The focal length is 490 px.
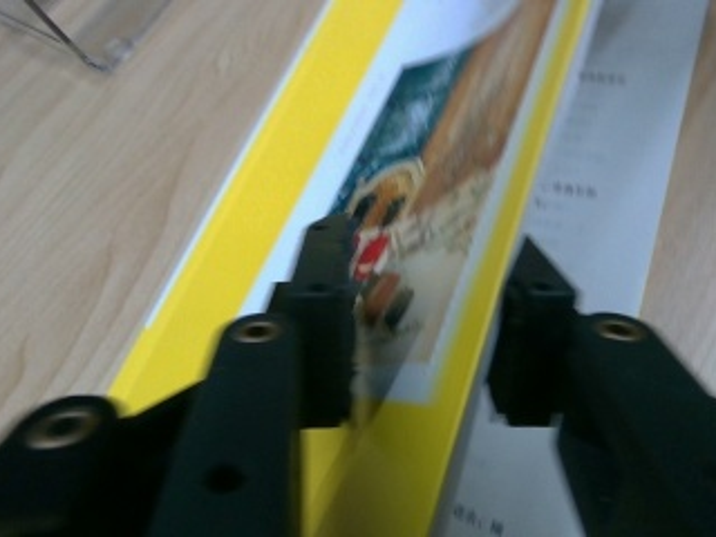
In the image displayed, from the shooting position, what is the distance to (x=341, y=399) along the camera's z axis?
0.087 m

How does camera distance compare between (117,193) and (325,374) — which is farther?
(117,193)

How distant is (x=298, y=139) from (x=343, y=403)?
112mm

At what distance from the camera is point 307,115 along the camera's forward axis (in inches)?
6.95

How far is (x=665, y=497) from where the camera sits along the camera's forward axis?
0.157 ft

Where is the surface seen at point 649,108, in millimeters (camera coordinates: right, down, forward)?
(99, -54, 160)

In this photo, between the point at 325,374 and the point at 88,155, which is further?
the point at 88,155

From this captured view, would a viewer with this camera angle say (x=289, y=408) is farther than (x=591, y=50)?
No

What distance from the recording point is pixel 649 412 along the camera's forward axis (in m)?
0.058

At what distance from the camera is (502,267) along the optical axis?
92 millimetres

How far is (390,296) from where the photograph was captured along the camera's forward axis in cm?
10.4

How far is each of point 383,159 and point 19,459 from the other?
11.2 cm

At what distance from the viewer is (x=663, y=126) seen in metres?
0.156

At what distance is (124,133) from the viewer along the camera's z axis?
234mm

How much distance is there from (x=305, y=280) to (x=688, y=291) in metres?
0.114

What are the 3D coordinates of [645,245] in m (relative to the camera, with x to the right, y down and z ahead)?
(0.087, -0.007, 0.143)

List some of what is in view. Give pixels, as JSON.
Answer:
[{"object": "picture cover", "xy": [428, 177]}]
